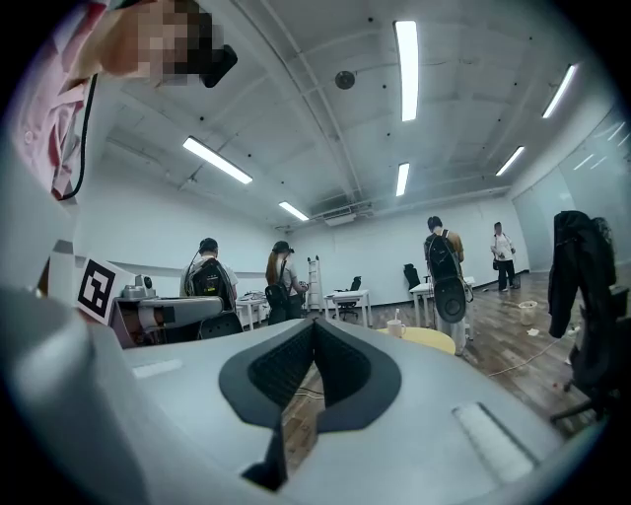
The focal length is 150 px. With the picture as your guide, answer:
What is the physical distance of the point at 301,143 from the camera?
2.37 meters

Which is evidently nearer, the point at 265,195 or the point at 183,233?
the point at 183,233

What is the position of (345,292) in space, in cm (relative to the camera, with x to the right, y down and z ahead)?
(61.7, 91.6, 302.8)

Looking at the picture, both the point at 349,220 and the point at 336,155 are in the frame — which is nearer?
the point at 336,155

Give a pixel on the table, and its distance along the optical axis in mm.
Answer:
[439, 339], 594 mm

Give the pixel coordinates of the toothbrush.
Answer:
(396, 314)

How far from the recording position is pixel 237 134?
1.54 meters

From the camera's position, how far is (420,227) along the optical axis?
3.87 meters

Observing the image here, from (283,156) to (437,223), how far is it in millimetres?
2784

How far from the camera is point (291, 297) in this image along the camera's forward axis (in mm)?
1715

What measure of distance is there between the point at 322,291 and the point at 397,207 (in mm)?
3474

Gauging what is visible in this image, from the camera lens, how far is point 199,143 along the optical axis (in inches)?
55.25

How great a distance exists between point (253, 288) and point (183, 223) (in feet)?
7.65

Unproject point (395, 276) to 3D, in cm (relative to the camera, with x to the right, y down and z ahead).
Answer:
(231.7, 81.1, 400.2)

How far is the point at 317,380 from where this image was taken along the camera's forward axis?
4.637 feet

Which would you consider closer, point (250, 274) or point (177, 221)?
point (177, 221)

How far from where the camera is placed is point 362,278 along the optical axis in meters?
4.41

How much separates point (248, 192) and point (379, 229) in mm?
3826

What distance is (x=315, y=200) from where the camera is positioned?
4.25 meters
